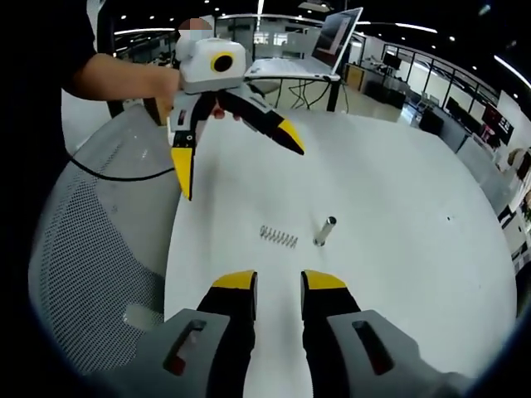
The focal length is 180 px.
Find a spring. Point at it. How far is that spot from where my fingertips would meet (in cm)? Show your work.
Where the fingertips would meet: pixel (278, 276), depth ≈ 12.5 cm
Spring: pixel (277, 236), depth ≈ 23.9 cm
Forward = object depth - fingertip depth = 23.9 - 12.5 = 11.4 cm
Right of the fingertips ≈ 0.2 cm
Down from the fingertips ≈ -0.5 cm
Distance = sqrt(forward^2 + right^2 + down^2) = sqrt(11.4^2 + 0.2^2 + (-0.5)^2) = 11.4 cm
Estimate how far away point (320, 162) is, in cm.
35.6
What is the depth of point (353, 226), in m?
0.25
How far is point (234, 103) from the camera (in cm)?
20.1
